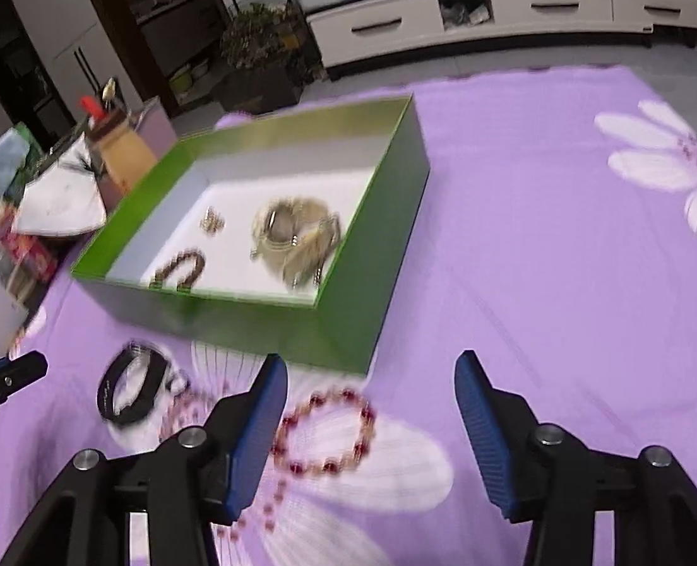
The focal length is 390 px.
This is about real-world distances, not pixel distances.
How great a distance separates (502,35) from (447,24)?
26.1 centimetres

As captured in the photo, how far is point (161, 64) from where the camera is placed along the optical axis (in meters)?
2.519

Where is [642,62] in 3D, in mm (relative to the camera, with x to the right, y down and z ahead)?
(1305, -975, 1151)

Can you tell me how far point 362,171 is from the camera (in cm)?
35.6

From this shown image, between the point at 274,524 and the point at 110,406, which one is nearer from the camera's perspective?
the point at 274,524

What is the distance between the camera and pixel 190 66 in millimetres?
2852

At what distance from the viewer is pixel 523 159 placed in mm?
302

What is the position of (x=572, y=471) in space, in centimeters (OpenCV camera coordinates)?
(4.4, 3.8, 6.1)

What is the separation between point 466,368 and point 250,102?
6.241 feet

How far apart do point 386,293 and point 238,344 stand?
0.103 meters

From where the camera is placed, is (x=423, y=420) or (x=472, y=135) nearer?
(x=423, y=420)

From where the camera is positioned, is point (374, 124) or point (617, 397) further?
point (374, 124)

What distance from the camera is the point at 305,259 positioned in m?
0.276

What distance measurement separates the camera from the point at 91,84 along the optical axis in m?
2.157

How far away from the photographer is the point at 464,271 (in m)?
0.249

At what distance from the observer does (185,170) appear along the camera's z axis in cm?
41.1

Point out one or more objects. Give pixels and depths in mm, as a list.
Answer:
- green box [354,320]: 204 mm
